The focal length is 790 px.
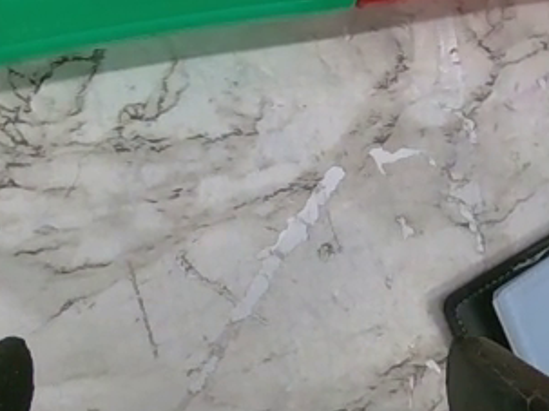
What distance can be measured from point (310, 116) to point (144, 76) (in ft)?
0.186

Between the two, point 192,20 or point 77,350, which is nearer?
point 192,20

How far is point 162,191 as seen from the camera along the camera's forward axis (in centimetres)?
25.8

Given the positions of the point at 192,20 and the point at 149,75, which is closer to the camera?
the point at 192,20

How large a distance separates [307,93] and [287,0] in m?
0.044

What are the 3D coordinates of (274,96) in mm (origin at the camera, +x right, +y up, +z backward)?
(0, 36, -266)

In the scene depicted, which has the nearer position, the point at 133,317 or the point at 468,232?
the point at 133,317

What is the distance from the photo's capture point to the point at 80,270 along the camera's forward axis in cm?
25.2

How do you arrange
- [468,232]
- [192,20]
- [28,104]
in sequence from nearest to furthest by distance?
1. [192,20]
2. [28,104]
3. [468,232]

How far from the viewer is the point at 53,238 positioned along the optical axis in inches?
9.85

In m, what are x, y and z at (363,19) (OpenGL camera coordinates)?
(0.030, 0.063, -0.273)

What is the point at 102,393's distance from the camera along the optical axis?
253 millimetres

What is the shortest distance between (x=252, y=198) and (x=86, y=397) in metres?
0.085

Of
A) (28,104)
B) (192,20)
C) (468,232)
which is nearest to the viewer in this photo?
(192,20)

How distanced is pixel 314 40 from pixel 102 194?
0.288 feet

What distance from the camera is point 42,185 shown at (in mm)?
250

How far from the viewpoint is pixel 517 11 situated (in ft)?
0.938

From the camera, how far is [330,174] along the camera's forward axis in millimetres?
270

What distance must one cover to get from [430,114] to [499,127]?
2.7cm

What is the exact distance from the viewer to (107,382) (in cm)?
25.4

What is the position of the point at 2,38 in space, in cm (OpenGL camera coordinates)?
(-7.2, 4.4, -21.1)

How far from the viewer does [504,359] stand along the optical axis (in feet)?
0.416
